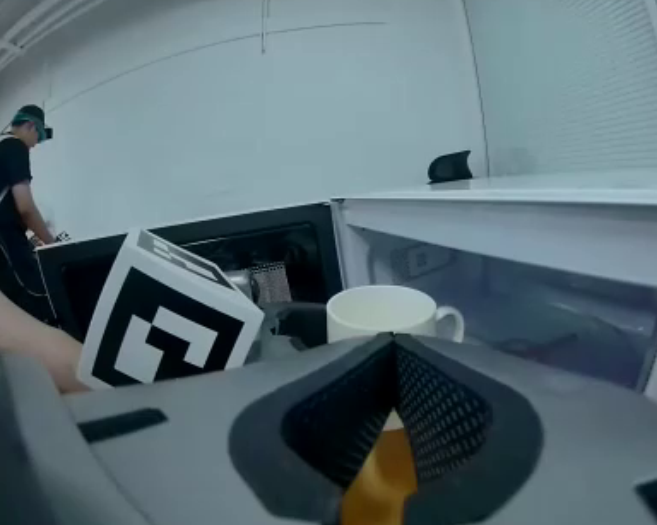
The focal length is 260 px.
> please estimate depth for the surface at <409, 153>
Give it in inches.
63 inches from the camera.
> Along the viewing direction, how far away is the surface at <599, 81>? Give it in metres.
Somewhere near 0.42 metres.
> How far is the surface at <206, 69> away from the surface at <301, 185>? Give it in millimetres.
About 1176 millimetres.
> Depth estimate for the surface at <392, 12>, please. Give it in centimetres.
About 134 centimetres.
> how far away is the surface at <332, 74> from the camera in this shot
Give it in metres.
About 1.53 metres.
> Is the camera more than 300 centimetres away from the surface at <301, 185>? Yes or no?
No.
